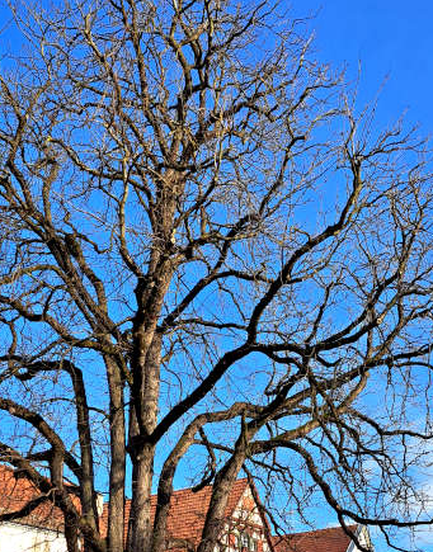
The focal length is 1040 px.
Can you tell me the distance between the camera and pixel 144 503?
18711 mm

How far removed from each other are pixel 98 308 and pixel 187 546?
16.7 ft

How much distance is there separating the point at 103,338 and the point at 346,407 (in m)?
4.39

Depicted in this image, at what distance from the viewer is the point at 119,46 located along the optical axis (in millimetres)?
19074

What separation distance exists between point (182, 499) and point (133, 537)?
3010 centimetres

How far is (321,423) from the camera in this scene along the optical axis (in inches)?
696

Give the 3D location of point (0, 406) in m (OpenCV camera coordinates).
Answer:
(-3.66, 2.22, 17.44)

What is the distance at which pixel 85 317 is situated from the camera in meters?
18.4

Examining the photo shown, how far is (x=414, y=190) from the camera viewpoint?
1787 cm

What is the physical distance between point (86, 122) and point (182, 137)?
5.71ft

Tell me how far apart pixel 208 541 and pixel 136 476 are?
1.84 m

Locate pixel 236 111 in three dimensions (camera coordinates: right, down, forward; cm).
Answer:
(37, -301, 1904)

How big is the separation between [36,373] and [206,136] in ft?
17.1

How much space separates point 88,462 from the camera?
62.5ft

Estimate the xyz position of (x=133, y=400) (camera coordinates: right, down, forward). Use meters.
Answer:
(-1.52, 2.29, 19.04)

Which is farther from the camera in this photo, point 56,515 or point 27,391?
point 56,515

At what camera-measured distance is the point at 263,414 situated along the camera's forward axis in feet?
61.1

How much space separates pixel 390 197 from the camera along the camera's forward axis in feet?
58.4

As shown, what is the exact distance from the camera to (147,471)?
19024 millimetres
